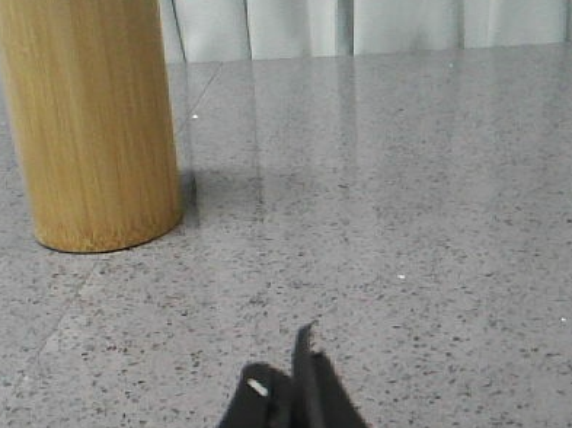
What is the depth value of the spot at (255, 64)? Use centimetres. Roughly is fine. around 74 centimetres
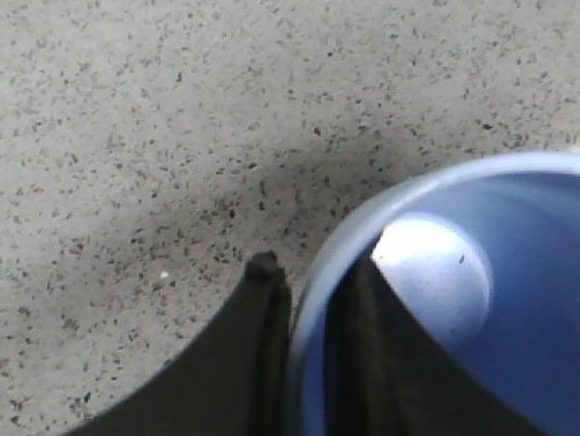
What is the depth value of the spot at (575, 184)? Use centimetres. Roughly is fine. around 13 centimetres
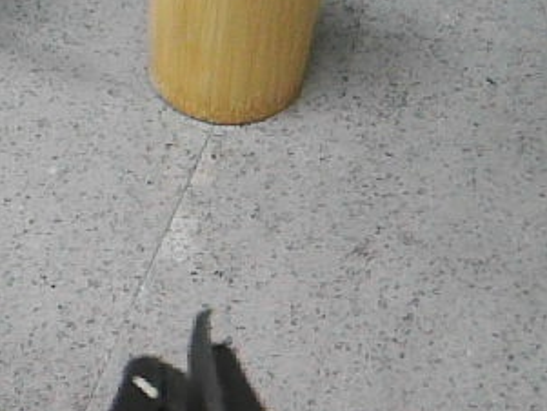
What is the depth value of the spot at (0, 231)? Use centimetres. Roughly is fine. around 38 centimetres
